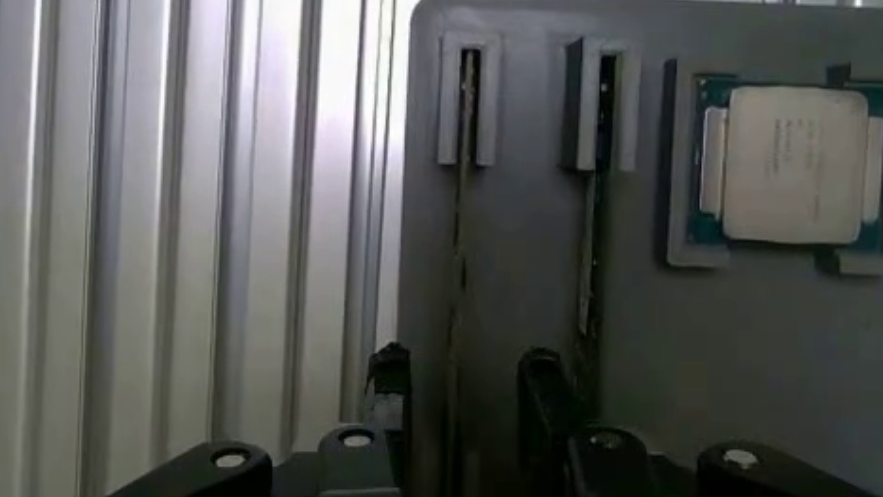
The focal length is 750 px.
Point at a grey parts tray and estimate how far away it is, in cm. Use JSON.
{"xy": [834, 365], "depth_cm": 21.2}
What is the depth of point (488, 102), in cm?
19.1
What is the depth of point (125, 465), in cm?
22.5
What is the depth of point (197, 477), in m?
0.094
